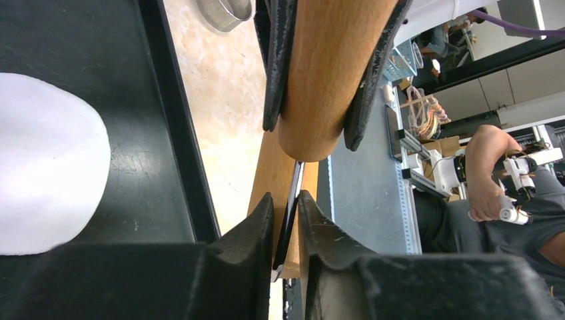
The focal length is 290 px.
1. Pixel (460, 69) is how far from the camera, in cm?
413.2 cm
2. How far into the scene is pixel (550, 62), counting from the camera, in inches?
154.8 in
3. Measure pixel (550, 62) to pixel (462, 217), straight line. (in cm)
443.3 cm
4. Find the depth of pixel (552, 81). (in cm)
406.2 cm
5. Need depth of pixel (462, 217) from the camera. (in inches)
41.3 in
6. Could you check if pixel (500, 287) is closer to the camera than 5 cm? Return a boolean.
true
